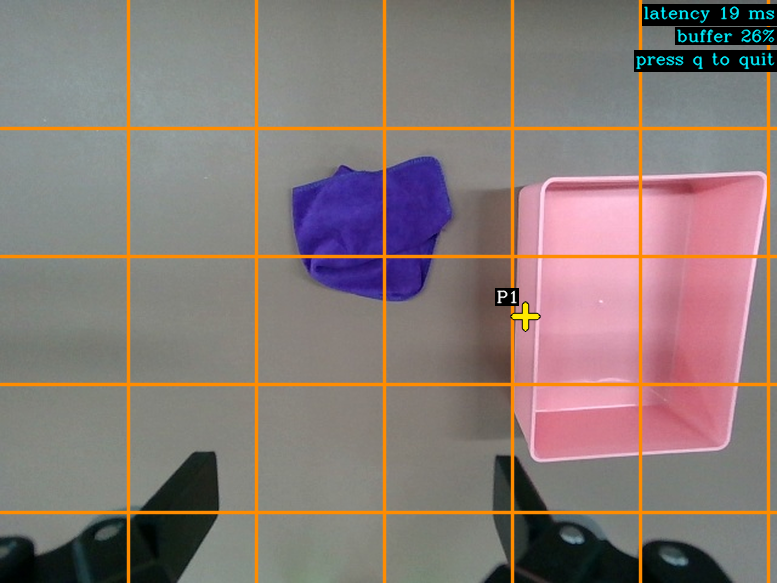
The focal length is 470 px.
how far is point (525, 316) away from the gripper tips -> Around 16.8 inches.
